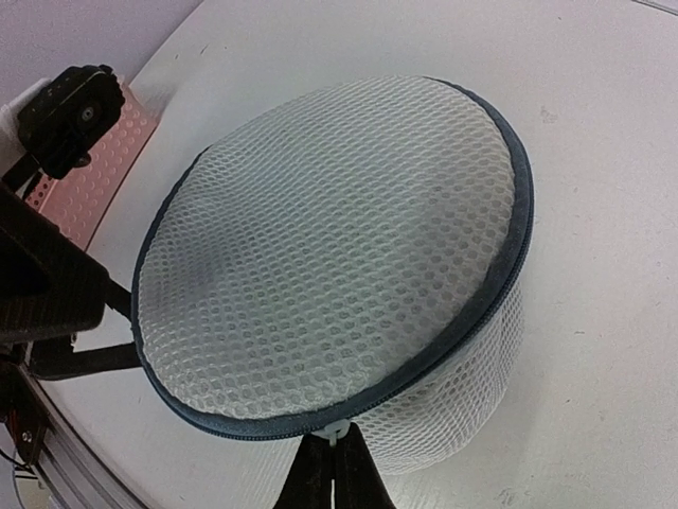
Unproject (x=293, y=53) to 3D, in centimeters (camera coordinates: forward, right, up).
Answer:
(38.8, -4.5, 24.1)

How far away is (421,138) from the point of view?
11.6cm

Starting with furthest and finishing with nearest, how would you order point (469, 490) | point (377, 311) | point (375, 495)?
point (469, 490) > point (377, 311) > point (375, 495)

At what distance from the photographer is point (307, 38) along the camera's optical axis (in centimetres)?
39.4

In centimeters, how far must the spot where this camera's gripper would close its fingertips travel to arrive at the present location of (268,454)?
16.1

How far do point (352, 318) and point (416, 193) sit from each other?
4.2 cm

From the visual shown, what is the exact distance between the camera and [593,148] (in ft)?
0.760

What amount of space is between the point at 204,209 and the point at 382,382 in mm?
109

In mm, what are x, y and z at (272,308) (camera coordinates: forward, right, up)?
(100, -17, -15)

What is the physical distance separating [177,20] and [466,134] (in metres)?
0.715

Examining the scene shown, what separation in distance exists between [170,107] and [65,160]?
335 millimetres

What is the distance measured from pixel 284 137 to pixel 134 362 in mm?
117

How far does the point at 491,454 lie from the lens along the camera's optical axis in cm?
18.2

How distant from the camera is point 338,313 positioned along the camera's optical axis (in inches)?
3.58

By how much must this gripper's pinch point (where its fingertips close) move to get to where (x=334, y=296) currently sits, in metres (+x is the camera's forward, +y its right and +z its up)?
(0.001, 0.000, 0.040)

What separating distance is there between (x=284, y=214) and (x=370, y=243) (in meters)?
0.036

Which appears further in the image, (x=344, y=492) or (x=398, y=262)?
(x=398, y=262)

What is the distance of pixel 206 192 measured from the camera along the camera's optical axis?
0.509 feet

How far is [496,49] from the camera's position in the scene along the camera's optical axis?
301 millimetres

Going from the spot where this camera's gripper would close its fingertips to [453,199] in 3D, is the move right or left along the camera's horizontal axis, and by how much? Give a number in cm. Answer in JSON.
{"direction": "right", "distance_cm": 3.3}

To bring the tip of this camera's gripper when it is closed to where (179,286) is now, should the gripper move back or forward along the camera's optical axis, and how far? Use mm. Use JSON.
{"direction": "forward", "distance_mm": 29}

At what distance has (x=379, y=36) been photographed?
0.355m

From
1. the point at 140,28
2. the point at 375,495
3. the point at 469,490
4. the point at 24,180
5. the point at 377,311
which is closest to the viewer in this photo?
the point at 375,495

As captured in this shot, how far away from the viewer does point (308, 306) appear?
3.80 inches

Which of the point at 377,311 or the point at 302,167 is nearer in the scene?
the point at 377,311

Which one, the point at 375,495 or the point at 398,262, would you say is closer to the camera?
the point at 375,495

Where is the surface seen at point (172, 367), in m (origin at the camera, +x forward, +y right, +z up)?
(0.099, -0.048, -0.033)
